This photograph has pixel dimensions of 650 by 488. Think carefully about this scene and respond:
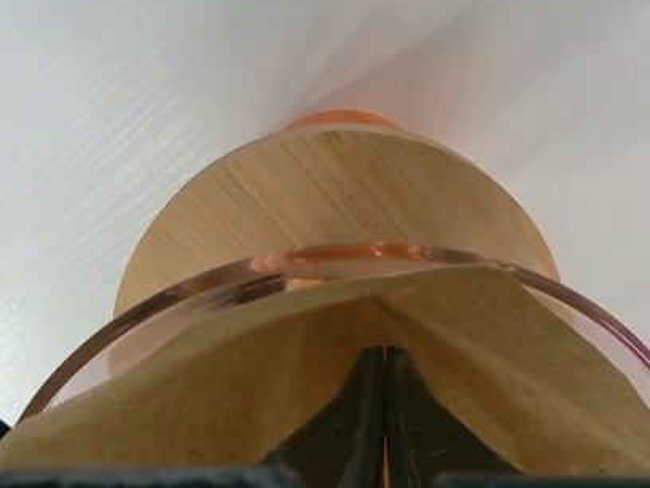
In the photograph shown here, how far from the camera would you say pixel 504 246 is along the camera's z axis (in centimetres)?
15.5

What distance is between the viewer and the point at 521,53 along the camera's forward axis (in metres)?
0.28

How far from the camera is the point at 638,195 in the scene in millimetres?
297

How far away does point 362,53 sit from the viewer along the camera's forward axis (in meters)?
0.28

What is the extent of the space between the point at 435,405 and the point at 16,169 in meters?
0.25

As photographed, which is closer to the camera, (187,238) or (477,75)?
(187,238)

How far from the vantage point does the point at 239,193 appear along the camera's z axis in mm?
149

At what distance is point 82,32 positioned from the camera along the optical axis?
0.900ft

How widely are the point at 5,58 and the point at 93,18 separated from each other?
0.04 m

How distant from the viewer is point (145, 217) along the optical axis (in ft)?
0.98

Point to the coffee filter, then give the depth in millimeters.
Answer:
(510,367), 120 millimeters

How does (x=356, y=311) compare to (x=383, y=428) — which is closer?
(x=383, y=428)

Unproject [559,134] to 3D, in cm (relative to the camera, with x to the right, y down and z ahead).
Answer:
(11.0, -5.2, 28.8)

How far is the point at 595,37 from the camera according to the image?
0.898 ft

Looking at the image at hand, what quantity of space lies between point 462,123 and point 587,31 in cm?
6.7

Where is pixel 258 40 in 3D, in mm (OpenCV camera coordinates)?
(-28, -86, 275)

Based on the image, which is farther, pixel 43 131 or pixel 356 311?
pixel 43 131

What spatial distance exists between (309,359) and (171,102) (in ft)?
0.62
